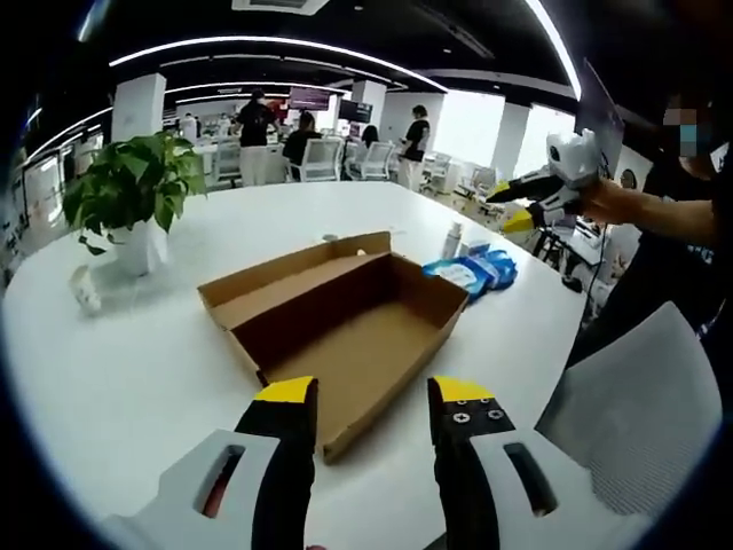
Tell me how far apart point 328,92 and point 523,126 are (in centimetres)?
390.3

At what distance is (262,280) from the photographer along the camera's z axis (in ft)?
1.293

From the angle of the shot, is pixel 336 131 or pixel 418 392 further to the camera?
pixel 336 131

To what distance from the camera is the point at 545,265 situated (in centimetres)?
76.2

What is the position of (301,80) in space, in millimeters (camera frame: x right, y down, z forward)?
(-2067, -5403, 4978)

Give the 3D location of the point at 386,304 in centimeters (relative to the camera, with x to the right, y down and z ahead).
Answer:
(2.0, 5.5, 43.0)

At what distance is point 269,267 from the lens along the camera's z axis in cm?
40.3

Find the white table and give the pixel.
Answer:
[138,379]

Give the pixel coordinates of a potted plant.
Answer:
[133, 195]

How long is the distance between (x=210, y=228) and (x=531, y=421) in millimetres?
837

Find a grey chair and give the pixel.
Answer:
(640,424)

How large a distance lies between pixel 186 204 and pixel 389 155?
10.003 ft

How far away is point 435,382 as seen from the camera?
4.10 inches

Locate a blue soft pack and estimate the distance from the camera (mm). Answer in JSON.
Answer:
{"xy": [470, 272], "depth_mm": 529}

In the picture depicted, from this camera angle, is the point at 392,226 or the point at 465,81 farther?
the point at 465,81

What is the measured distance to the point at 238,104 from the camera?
4.539 metres

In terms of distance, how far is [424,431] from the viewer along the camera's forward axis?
244mm

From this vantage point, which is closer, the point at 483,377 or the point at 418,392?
the point at 418,392

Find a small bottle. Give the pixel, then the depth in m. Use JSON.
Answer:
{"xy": [451, 238], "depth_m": 0.556}

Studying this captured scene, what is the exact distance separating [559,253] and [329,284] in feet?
7.552

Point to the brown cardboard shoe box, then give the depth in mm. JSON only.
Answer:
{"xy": [343, 332], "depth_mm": 357}

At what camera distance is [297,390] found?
0.093 metres

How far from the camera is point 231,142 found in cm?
228.1
